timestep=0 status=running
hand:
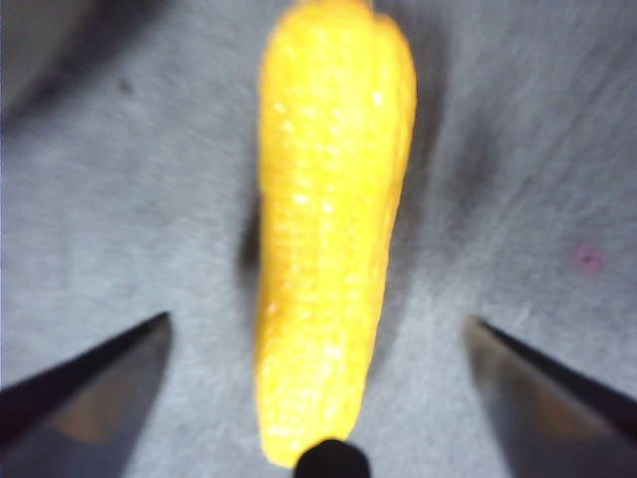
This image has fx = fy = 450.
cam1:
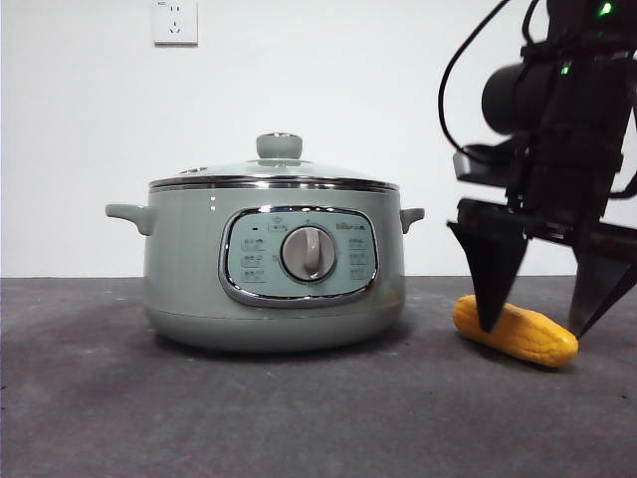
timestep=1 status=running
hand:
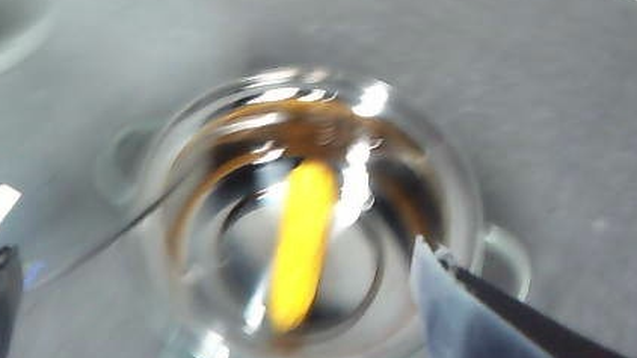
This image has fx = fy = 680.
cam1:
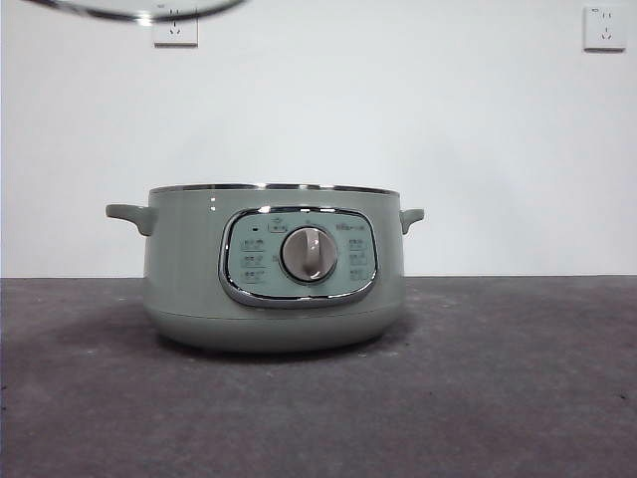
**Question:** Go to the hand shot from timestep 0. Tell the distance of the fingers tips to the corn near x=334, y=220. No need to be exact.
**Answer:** 3 centimetres

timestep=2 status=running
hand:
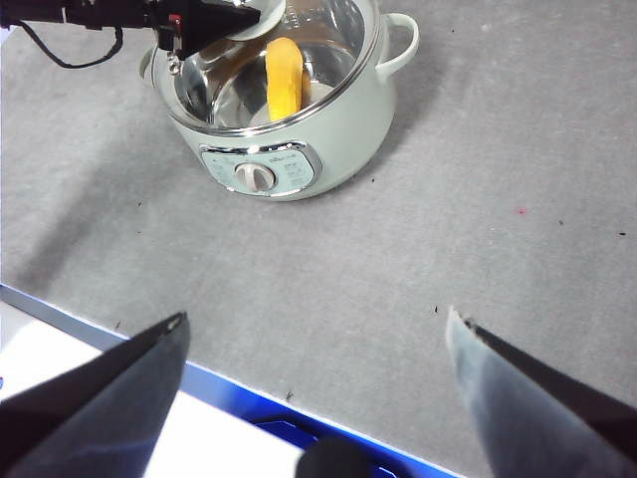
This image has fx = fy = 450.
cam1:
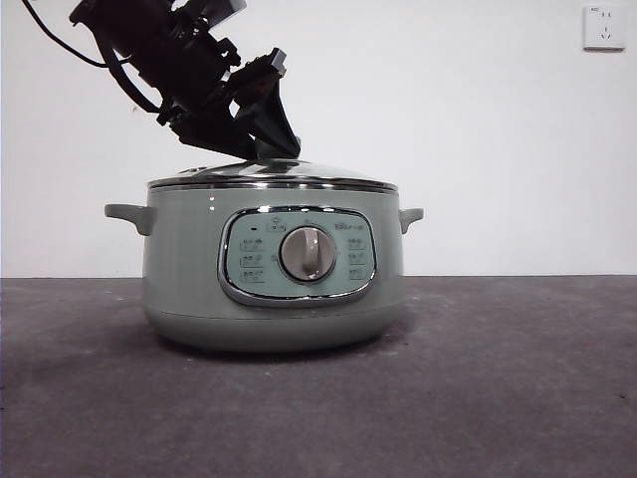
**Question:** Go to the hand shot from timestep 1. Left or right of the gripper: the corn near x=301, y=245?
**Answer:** Right

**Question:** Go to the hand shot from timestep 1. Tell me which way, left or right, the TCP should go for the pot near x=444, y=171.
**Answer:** Right

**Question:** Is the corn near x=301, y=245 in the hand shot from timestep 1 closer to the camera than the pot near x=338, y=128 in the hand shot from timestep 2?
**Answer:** No

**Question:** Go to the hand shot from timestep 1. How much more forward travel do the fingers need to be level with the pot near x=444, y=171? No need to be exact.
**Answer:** 32 centimetres

